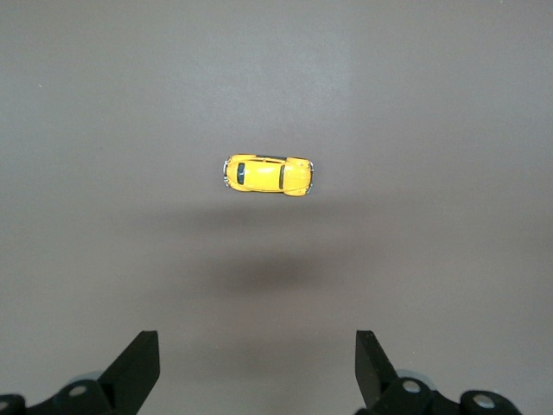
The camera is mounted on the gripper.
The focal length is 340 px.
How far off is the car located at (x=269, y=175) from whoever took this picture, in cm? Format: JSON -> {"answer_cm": 39.6}
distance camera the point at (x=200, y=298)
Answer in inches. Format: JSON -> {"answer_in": 18.0}
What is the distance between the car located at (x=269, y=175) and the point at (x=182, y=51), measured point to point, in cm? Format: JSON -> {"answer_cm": 18.1}
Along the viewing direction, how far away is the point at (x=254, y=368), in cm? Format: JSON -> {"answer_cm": 48.2}
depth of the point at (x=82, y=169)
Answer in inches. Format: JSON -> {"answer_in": 16.5}
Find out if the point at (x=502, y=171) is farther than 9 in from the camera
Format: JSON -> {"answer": true}
